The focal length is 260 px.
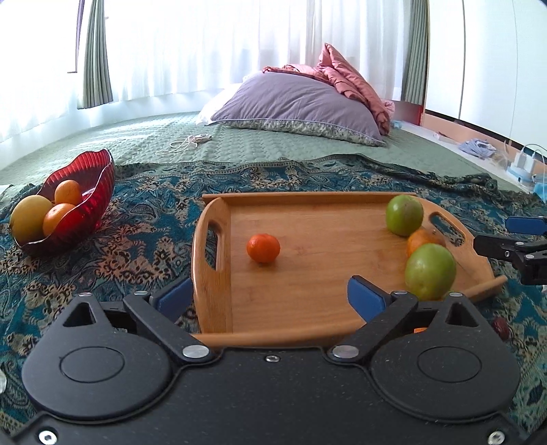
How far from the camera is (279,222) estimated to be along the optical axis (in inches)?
13.66

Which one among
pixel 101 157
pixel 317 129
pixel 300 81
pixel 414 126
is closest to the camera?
pixel 101 157

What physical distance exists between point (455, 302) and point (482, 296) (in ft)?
0.734

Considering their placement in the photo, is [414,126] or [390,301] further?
[414,126]

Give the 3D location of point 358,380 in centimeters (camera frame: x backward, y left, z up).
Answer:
(-4.9, -2.0, -3.9)

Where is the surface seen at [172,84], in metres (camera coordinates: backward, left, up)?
(-1.385, 0.633, 0.837)

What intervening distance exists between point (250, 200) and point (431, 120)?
5.419 feet

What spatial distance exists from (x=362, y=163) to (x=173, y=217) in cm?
45.9

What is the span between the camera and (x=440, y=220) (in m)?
0.344

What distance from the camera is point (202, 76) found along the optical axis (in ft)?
4.575

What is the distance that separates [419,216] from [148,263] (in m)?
0.351

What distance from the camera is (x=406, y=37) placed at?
1.306 meters

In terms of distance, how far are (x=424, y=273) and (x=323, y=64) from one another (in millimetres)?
1167

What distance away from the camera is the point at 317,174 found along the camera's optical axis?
1.749ft

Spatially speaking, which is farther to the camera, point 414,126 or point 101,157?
point 414,126

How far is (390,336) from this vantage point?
0.068 m

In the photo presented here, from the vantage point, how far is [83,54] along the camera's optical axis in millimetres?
954

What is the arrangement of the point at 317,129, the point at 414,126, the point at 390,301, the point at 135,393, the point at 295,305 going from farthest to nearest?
the point at 414,126, the point at 317,129, the point at 295,305, the point at 390,301, the point at 135,393

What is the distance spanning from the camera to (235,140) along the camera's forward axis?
0.803 metres

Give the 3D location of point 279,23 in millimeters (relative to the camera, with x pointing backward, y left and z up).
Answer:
(-1245, -45, 1182)

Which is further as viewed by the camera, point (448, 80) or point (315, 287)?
point (448, 80)

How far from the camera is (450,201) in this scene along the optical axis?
0.458 m

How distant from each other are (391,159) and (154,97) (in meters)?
1.464
